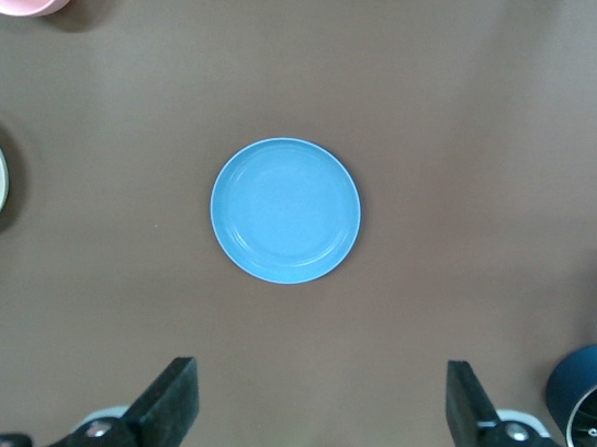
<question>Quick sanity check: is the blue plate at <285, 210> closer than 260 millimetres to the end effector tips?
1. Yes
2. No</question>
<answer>2</answer>
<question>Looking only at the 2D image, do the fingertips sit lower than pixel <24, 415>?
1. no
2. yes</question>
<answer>1</answer>
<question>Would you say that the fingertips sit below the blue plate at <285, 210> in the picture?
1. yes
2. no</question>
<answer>1</answer>
